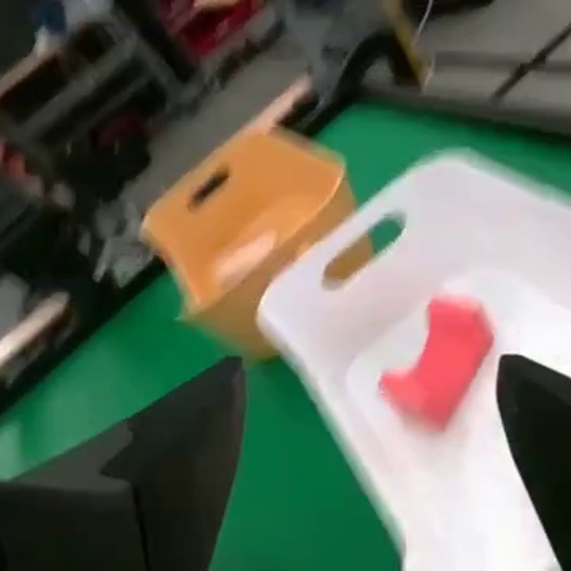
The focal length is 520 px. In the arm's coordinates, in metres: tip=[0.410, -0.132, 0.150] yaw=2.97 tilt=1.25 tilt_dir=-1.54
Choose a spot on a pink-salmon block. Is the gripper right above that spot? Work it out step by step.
Pink-salmon block: at (436, 362)
Spot straight below the gripper: below the picture
Error right in the picture: about -0.020 m
Error up in the picture: about 0.104 m
Picture right, in the arm's axes = (cos(yaw), sin(yaw)) = (cos(2.97), sin(2.97)) = (-0.985, 0.171)
Picture up, in the arm's axes = (-sin(yaw), cos(yaw)) = (-0.171, -0.985)
Move = error right * picture right + error up * picture up = -0.020 * (-0.985, 0.171) + 0.104 * (-0.171, -0.985) = (0.002, -0.106) m
Target = tip + move = (0.410, -0.132) + (0.002, -0.106) = (0.412, -0.238) m
Length of the move = sqrt(0.002^2 + (-0.106)^2) = 0.106 m
Lined up (within 0.02 m)? 0.106 >= 0.02, so no
